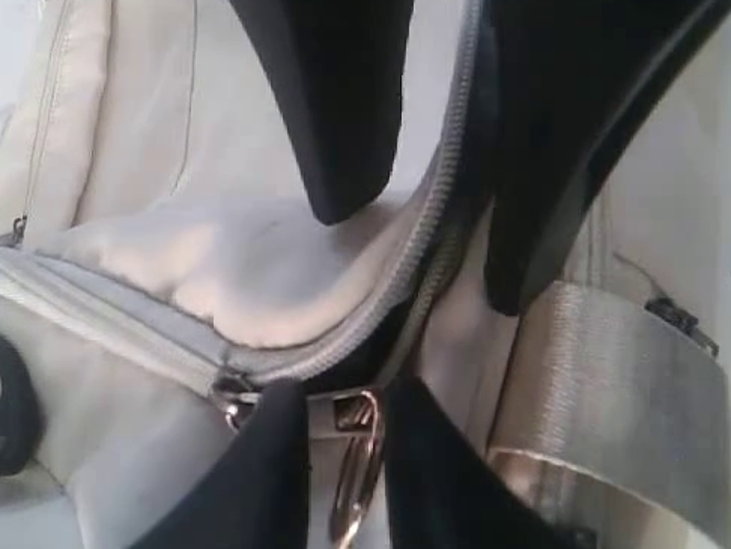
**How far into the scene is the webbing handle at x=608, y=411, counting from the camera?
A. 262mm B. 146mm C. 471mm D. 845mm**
B

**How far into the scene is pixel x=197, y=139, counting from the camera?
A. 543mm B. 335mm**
B

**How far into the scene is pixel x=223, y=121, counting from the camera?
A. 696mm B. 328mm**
B

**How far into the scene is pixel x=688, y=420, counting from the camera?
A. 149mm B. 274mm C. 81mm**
A

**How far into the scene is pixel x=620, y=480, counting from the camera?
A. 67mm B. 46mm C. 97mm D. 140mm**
D

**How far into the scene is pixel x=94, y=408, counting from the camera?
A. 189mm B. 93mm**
A

